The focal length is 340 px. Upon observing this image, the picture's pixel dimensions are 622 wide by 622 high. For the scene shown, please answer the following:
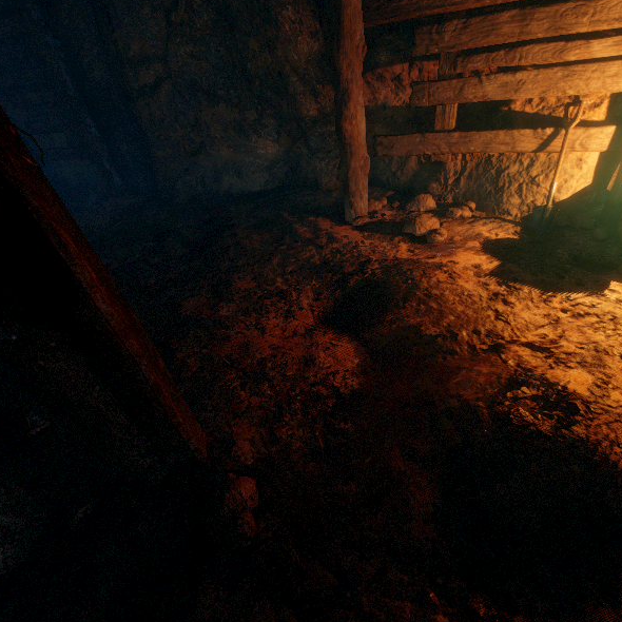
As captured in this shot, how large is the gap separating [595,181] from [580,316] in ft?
6.70

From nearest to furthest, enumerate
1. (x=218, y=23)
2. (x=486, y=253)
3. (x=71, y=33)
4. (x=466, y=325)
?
(x=466, y=325)
(x=486, y=253)
(x=218, y=23)
(x=71, y=33)

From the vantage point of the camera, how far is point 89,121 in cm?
631

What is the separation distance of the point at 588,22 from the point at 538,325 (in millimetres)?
2809

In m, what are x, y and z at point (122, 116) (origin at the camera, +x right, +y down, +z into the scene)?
(-3.65, -3.75, 6.63)

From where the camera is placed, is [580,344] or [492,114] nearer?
[580,344]

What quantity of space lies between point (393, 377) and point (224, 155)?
545 cm

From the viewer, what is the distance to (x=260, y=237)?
4.76 m

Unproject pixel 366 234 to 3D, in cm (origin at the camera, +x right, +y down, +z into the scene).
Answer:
(77, -105, 474)

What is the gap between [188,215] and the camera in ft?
19.8

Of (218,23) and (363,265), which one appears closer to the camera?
(363,265)

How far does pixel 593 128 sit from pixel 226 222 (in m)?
4.62

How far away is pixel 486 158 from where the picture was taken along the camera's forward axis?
4.45 metres

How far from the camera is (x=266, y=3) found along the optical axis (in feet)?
14.5

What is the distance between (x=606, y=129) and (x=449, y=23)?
1.93m

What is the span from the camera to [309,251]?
4.56m

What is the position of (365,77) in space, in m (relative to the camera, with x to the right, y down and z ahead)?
(0.73, -3.14, 4.68)

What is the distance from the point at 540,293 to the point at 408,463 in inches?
82.3

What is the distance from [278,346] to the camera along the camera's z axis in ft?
10.6

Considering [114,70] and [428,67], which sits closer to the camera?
[428,67]

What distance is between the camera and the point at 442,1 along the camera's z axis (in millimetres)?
3476

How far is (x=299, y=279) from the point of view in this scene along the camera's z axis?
161 inches

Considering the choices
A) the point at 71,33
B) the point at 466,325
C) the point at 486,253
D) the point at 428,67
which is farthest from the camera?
the point at 71,33
